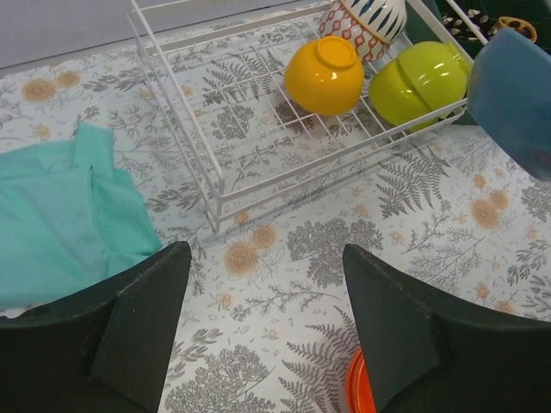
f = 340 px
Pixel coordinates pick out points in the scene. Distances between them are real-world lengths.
As the crow flies, the point at 417,207 to the point at 420,145 is 10.9 cm.
distance from the point at 321,94 to the point at 65,58 is roughly 36.8 cm
Seen from the camera, the point at 139,216 lies at a depth of 35.8 cm.
Comparing how far the point at 321,94 and the point at 415,311 are from the camera, the farther is the point at 321,94.
The point at 417,207 sits 47.9 cm from the camera.
